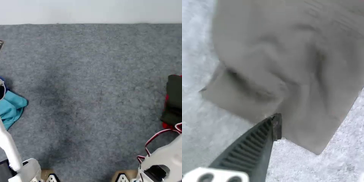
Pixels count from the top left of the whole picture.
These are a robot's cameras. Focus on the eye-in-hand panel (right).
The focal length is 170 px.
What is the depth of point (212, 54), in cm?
19.7
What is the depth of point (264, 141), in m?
0.10
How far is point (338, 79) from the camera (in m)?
0.22
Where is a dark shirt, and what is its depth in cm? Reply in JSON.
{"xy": [295, 64], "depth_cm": 20.9}
